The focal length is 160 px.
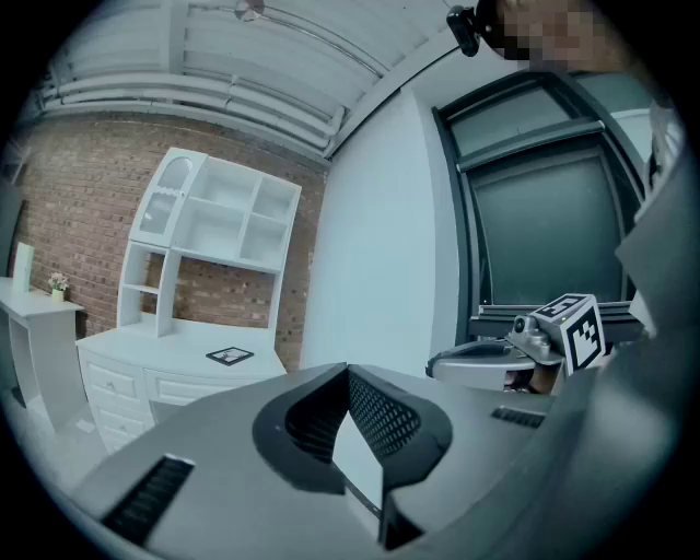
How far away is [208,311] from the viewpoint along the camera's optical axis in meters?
0.990

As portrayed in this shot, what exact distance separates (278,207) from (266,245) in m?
0.344

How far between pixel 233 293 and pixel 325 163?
162.1cm

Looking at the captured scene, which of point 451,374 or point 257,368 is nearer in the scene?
point 451,374

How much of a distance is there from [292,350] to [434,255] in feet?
4.393

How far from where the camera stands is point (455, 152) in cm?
79.9

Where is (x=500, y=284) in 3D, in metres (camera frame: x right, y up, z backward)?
(0.650, -0.026, -0.575)

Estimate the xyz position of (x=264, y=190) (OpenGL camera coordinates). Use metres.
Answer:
(-0.675, 0.691, -1.126)

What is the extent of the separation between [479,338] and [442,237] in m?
0.465

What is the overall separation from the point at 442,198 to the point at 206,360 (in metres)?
1.316

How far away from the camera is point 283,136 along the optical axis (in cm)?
122.3

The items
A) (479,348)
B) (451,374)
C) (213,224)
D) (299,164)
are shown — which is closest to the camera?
(451,374)

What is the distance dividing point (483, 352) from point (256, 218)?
125.0 centimetres

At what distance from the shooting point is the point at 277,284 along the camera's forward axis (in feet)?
3.537

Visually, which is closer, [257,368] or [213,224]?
[257,368]

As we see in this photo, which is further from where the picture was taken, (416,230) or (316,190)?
(316,190)

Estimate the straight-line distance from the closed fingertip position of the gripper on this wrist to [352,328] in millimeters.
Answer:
795

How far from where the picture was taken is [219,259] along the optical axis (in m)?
0.848

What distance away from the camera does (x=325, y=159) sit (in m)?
1.594

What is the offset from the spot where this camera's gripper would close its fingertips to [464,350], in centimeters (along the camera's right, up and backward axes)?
(12.6, -3.1, -5.4)

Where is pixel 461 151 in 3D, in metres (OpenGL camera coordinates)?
(0.690, 0.797, -0.768)

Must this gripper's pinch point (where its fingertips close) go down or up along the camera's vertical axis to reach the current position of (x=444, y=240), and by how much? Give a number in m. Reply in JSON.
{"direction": "up", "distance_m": 0.212}

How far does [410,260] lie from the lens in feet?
2.141

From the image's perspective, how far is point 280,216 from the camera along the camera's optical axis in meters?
1.255

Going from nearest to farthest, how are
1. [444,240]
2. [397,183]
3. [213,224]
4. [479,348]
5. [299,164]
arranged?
[479,348]
[444,240]
[397,183]
[213,224]
[299,164]

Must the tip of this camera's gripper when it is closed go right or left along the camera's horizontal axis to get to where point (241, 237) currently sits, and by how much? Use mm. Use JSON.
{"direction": "left", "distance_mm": 681}

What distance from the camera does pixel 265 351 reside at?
882 millimetres
